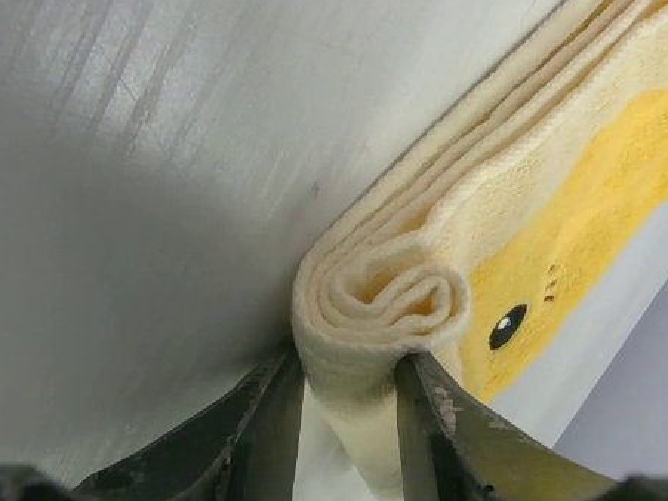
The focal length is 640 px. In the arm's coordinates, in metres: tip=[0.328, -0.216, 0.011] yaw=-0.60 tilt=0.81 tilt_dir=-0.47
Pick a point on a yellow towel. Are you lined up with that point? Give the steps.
Yellow towel: at (452, 267)
Spot straight below the gripper: (342, 348)
Gap right in the picture: about 0.032 m
Gap up in the picture: about 0.008 m
Picture right, in the arm's axes = (cos(yaw), sin(yaw)) = (cos(-0.60), sin(-0.60)) = (0.825, -0.565)
Picture up, in the arm's axes = (-sin(yaw), cos(yaw)) = (0.565, 0.825)
Move = gap right * picture right + gap up * picture up = 0.032 * (0.825, -0.565) + 0.008 * (0.565, 0.825) = (0.031, -0.011) m
New position = tip + move = (0.328, -0.216) + (0.031, -0.011) = (0.359, -0.227) m
Distance to move = sqrt(0.031^2 + (-0.011)^2) = 0.033 m
Lined up (within 0.02 m)? 0.033 >= 0.02, so no
